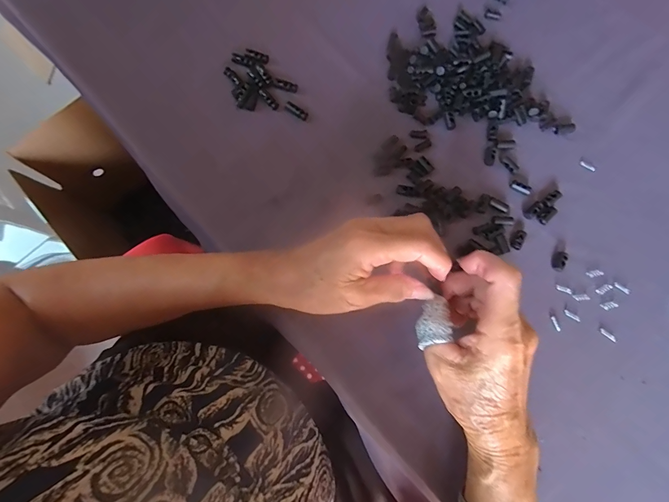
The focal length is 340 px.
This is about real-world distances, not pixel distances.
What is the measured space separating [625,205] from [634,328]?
11.9cm

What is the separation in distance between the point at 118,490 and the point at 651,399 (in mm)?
423

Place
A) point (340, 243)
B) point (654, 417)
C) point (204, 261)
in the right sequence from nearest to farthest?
1. point (340, 243)
2. point (204, 261)
3. point (654, 417)

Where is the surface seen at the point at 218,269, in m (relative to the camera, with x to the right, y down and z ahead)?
(-0.090, 0.014, 0.267)

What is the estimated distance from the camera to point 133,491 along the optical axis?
0.21 metres

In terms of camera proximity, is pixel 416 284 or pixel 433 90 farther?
pixel 433 90

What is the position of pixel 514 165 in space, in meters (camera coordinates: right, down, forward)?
(0.180, -0.086, 0.345)

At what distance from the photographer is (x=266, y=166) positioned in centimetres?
34.4

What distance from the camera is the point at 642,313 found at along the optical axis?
0.32 metres

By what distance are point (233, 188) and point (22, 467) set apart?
0.822ft

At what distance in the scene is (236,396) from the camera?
12.50 inches

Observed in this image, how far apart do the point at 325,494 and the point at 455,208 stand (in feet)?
0.99

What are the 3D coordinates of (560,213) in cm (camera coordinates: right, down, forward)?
(22.4, -3.8, 34.2)

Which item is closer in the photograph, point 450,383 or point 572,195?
point 450,383

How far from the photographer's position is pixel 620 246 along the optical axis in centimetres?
33.6

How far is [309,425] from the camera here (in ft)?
1.17

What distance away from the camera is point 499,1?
1.268 ft

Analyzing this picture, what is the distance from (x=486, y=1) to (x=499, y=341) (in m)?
0.38

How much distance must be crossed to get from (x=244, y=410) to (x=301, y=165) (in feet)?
0.78

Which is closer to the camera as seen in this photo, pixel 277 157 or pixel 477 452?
pixel 477 452

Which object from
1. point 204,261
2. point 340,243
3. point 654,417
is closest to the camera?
point 340,243

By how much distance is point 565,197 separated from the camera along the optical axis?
345mm

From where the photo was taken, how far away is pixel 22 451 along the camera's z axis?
0.20 m
